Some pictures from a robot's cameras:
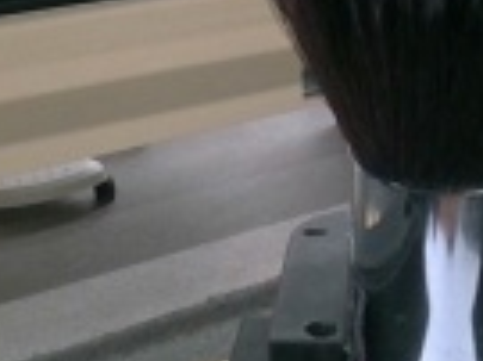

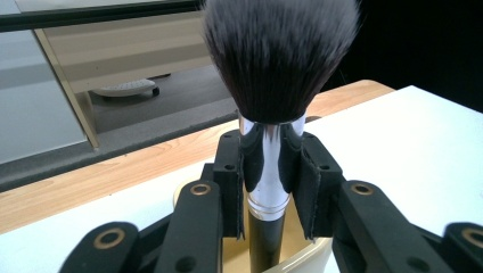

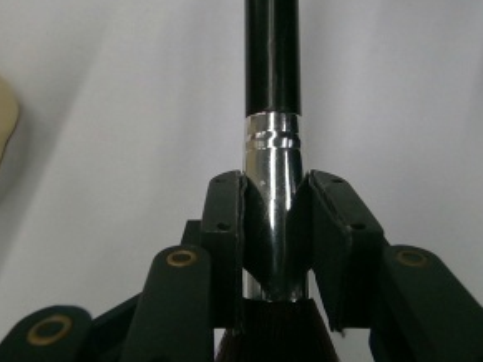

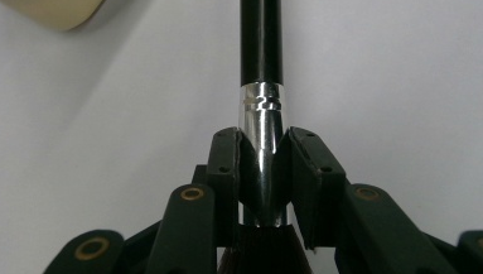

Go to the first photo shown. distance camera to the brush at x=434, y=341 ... 0.08 metres
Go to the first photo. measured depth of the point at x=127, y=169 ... 2.14 metres
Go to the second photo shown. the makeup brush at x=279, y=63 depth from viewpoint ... 0.06 metres
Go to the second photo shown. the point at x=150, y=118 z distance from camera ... 1.57 metres
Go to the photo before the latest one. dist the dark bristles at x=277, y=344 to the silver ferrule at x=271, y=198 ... 0.03 metres
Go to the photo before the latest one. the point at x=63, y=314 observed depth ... 0.06 metres
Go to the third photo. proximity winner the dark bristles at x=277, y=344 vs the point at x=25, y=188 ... The dark bristles at x=277, y=344
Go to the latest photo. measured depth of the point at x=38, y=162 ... 0.15 metres
